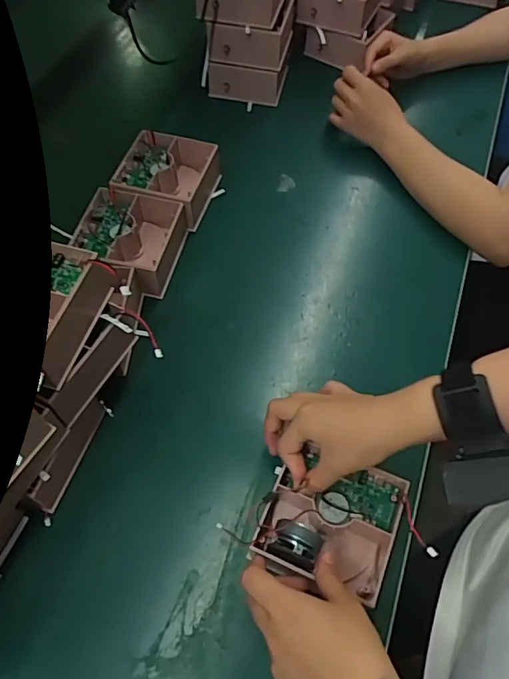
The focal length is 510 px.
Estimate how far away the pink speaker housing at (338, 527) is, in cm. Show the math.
Opposite edges: (266, 504), (391, 552)
True size ~ 10.8 cm
Apparent size = sqrt((391 - 266)**2 + (552 - 504)**2) = 134 px
Distance from the camera = focal length * true size / apparent size = 510 * 10.8 / 134 = 41.1 cm
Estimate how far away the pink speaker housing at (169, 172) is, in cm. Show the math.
Opposite edges: (128, 149), (213, 197)
True size ~ 11.8 cm
Apparent size = sqrt((213 - 128)**2 + (197 - 149)**2) = 98 px
Distance from the camera = focal length * true size / apparent size = 510 * 11.8 / 98 = 61.4 cm
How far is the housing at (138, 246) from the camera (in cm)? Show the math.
Opposite edges: (80, 219), (179, 258)
True size ~ 11.9 cm
Apparent size = sqrt((179 - 80)**2 + (258 - 219)**2) = 106 px
Distance from the camera = focal length * true size / apparent size = 510 * 11.9 / 106 = 57.3 cm
